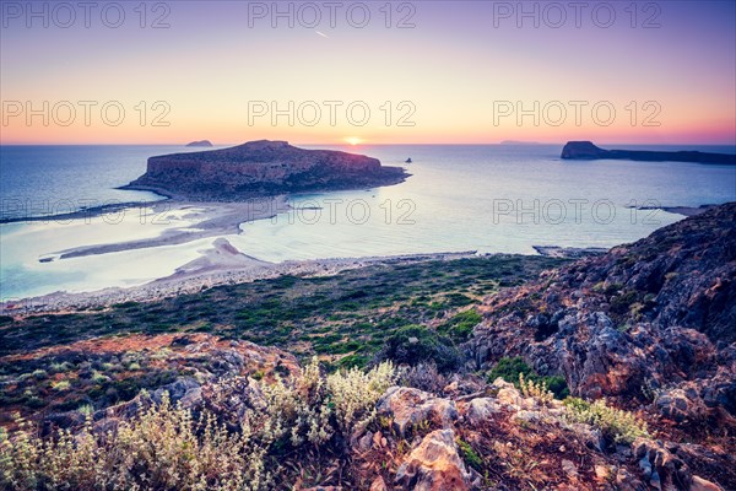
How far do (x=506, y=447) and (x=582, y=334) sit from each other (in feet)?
30.6

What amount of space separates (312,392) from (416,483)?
92.6 inches

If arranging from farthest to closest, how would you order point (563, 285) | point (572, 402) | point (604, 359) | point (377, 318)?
point (377, 318)
point (563, 285)
point (604, 359)
point (572, 402)

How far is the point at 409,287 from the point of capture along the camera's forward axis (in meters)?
37.7

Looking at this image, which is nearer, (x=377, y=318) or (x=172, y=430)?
(x=172, y=430)

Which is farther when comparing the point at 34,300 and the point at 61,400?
the point at 34,300

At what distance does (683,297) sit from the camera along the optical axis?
14.4 meters

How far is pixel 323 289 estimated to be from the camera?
3912 cm

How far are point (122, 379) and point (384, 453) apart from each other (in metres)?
11.1

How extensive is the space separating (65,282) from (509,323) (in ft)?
159

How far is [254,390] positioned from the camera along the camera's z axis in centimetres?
697

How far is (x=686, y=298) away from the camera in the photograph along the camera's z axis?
14.2 m

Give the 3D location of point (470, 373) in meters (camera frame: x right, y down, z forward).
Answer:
(3.38, 4.23, 13.12)

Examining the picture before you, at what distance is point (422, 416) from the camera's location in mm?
5645

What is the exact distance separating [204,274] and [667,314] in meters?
45.3

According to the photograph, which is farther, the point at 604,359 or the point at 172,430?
the point at 604,359

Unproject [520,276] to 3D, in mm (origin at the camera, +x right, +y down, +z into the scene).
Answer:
(15131, 3099, 39375)

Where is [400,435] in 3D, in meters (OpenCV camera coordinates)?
(0.44, 2.58, 5.41)

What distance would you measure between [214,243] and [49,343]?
3674cm

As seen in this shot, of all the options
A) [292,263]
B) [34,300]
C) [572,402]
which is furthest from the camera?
[292,263]

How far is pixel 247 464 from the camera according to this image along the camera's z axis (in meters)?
4.89

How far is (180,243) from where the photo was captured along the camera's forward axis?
2445 inches

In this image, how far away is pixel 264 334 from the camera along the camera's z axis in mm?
26531
